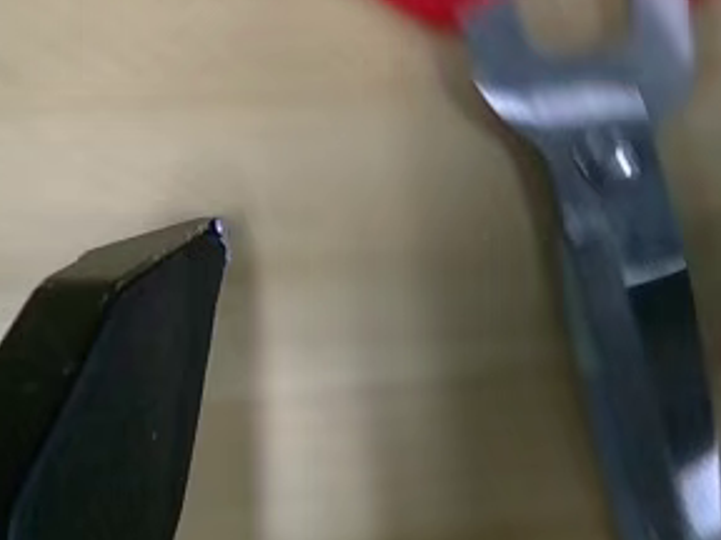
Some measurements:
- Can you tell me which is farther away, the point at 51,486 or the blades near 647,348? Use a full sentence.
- Of the point at 51,486 and the blades near 647,348, the one farther from the camera is the blades near 647,348.
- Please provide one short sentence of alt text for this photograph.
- A dark, pointed gripper finger extends over a pale tabletop beside a metal tool with a red handle.
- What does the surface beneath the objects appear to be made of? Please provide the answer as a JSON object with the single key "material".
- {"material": "wood"}
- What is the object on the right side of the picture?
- A pair of scissors
